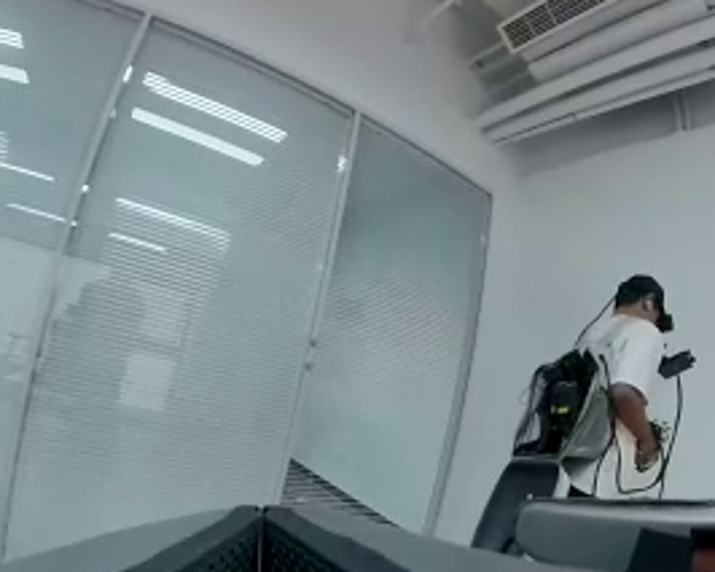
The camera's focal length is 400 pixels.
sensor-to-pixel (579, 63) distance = 230 centimeters.
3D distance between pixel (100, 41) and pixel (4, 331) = 140 centimeters.
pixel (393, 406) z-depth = 227 centimeters.
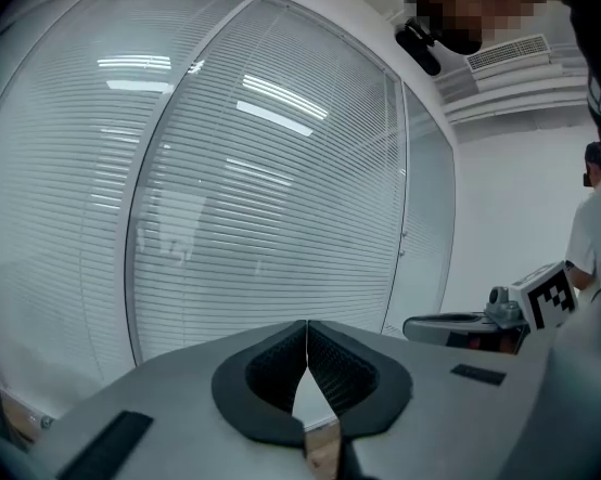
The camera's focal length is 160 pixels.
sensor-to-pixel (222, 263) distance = 50 centimeters.
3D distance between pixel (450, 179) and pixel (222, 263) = 223 centimeters.
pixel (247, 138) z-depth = 50 centimeters.
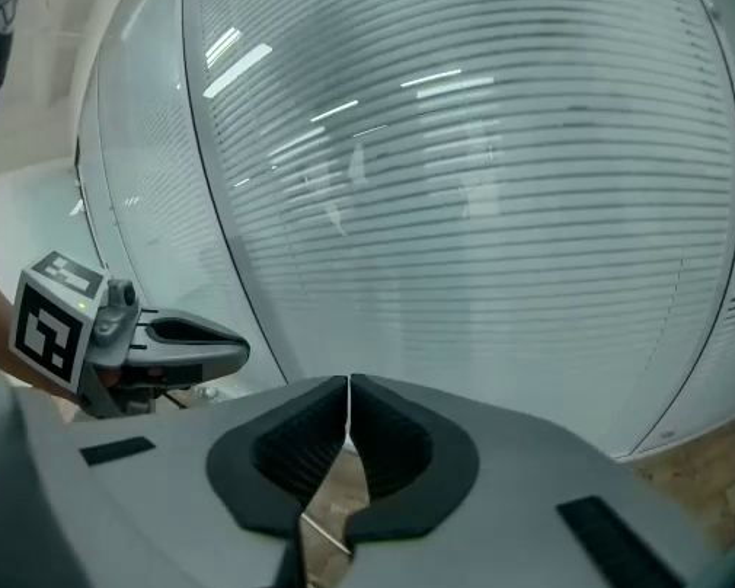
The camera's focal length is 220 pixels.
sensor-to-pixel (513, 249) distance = 31 centimeters.
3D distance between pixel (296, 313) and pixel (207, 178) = 44 centimeters.
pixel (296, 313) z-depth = 56 centimeters.
